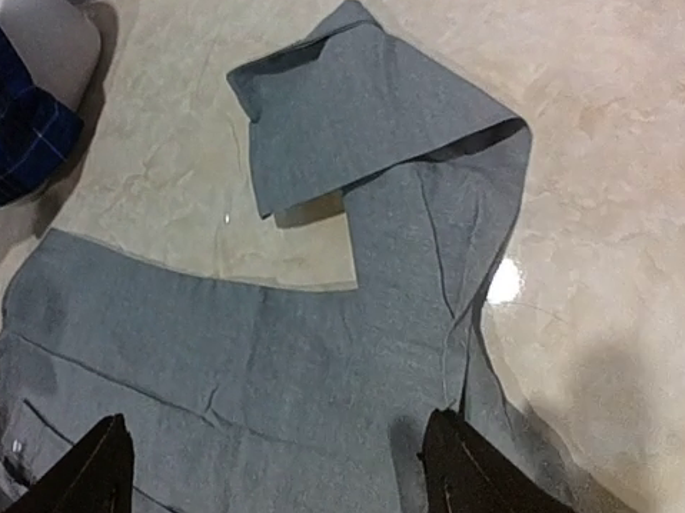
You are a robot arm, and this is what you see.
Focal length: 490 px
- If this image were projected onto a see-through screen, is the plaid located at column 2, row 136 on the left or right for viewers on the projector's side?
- Left.
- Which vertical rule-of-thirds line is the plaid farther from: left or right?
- Right.
